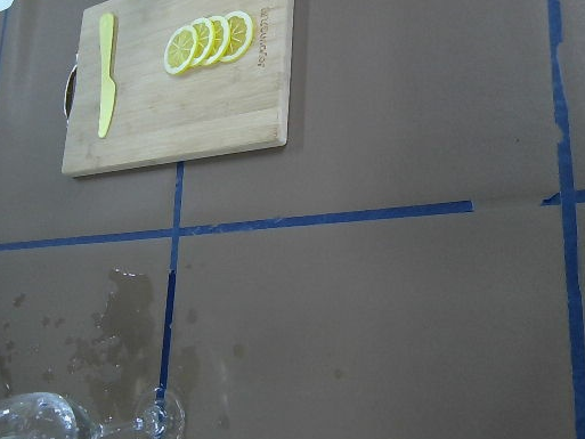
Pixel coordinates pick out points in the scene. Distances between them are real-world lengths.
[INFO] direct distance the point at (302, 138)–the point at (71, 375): 39 centimeters.
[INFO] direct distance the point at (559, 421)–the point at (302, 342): 22 centimeters.
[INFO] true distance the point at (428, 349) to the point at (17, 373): 53 centimeters.
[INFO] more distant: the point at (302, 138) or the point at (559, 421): The point at (302, 138).
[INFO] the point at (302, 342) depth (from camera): 49 centimeters.
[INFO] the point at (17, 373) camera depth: 68 centimeters.
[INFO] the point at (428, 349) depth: 43 centimeters.
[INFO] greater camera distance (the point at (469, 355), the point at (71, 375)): The point at (71, 375).
